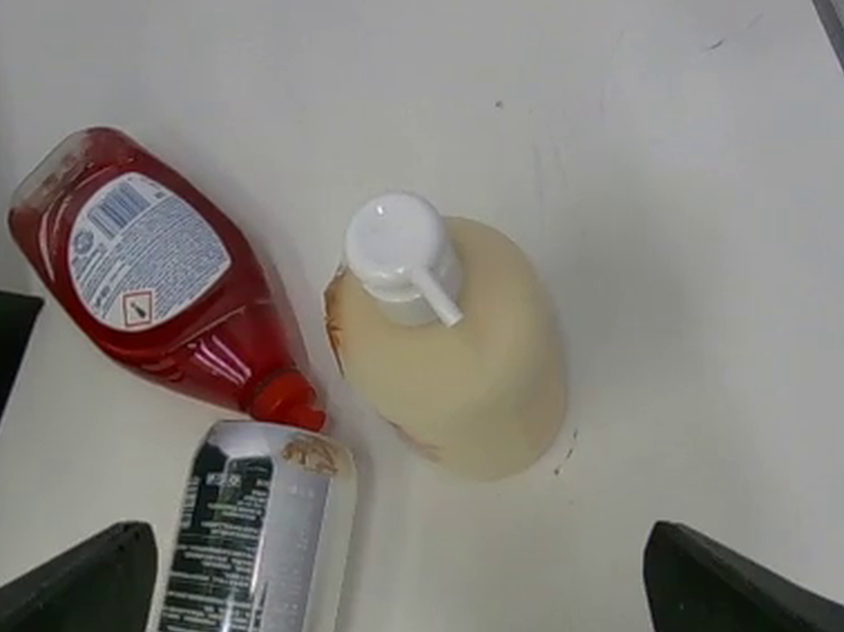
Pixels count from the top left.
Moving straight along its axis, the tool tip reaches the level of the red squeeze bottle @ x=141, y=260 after 10.0 in.
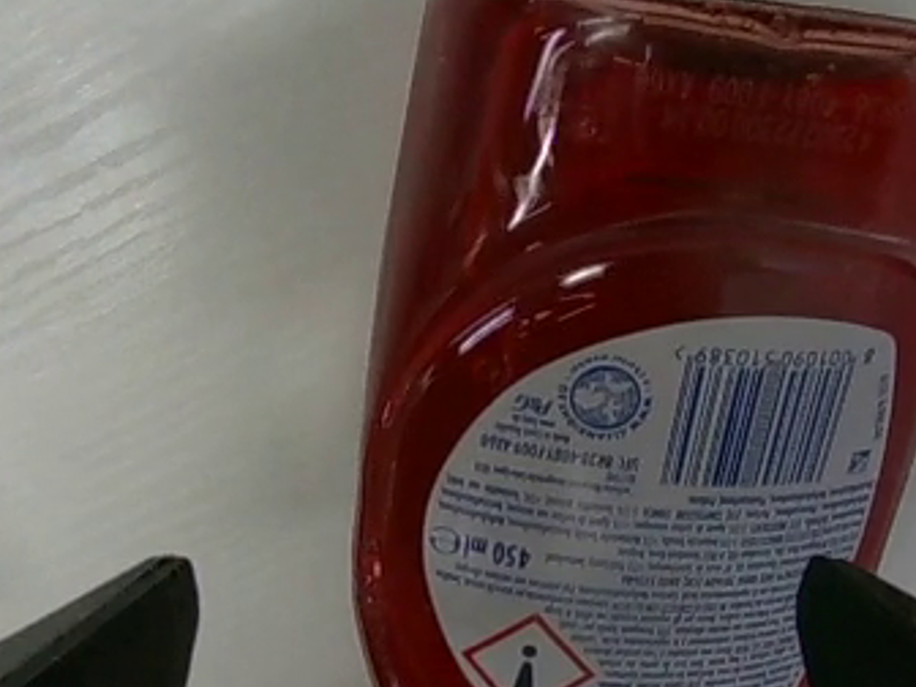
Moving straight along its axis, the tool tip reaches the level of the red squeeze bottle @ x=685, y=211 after 1.3 in.
